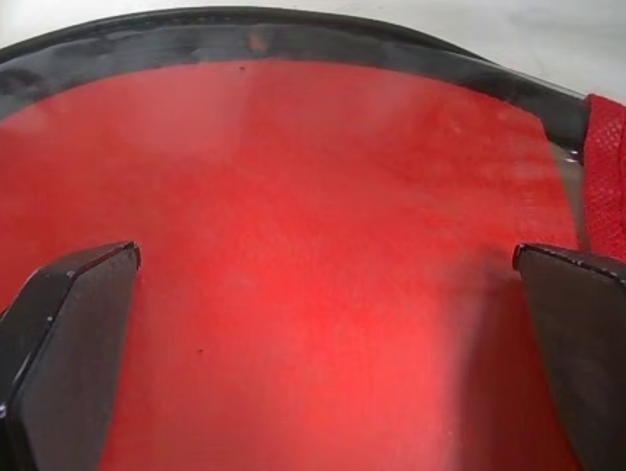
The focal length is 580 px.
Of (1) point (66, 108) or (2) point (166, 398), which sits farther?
(1) point (66, 108)

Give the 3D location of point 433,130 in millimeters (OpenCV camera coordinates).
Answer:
(26, -23, 128)

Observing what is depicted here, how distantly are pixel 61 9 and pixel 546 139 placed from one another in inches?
5.57

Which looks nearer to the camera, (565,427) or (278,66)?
(565,427)

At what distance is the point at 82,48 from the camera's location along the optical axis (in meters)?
0.132

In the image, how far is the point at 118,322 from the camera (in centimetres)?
9.1

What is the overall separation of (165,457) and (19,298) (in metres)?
0.036

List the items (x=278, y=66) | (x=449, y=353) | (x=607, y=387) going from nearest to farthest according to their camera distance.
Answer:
(x=607, y=387)
(x=449, y=353)
(x=278, y=66)

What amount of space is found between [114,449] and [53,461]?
0.084 ft

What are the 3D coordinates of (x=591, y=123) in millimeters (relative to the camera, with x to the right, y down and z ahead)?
(62, -25, 130)

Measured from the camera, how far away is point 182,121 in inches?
4.94

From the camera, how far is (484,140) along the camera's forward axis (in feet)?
0.414

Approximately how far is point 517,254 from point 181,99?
0.079 metres

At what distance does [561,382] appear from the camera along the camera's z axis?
0.090 meters

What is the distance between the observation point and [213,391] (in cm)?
9.5

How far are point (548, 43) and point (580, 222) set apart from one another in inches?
3.54

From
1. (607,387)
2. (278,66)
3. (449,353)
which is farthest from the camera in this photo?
(278,66)

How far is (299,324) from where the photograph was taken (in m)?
0.103

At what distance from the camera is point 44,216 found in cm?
10.9

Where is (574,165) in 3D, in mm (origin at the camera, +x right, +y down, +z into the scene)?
(56, -15, 125)

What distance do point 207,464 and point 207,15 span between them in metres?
0.106

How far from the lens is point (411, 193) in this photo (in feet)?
0.390

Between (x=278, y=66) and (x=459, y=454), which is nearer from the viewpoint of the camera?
(x=459, y=454)
